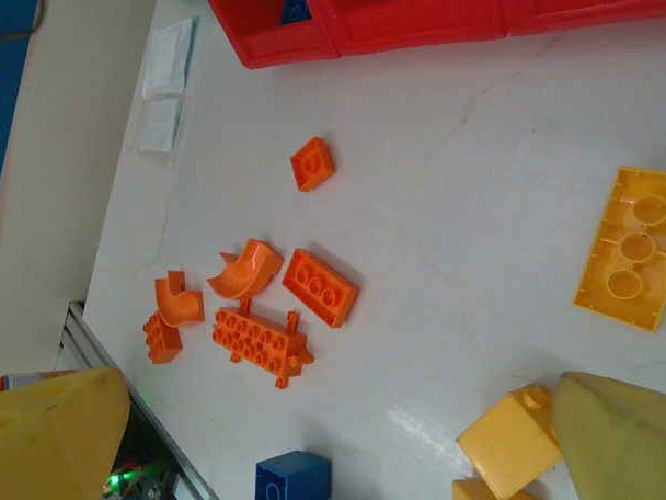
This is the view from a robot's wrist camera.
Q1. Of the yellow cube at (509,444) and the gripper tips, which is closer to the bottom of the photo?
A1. The yellow cube at (509,444)

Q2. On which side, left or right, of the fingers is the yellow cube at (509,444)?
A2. Right

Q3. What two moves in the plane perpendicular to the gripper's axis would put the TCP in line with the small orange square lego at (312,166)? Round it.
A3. 2 cm left, 3 cm down

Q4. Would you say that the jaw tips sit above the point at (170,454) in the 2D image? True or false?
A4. True

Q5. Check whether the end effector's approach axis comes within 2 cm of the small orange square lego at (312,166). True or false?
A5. False

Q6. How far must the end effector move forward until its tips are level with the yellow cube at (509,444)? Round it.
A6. 6 cm

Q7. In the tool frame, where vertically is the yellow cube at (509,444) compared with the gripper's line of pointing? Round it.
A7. 10 cm down

